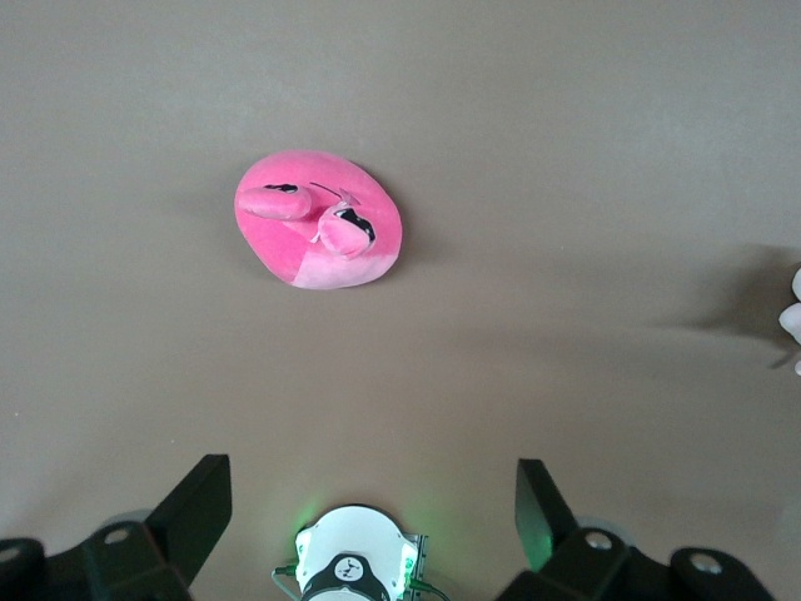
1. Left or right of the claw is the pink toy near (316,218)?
Should be left.
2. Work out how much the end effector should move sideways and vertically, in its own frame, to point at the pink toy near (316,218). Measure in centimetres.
Move the gripper 7.2 cm to the left and 11.8 cm up.
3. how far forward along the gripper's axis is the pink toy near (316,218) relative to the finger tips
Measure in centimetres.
I'd say 29.9 cm.
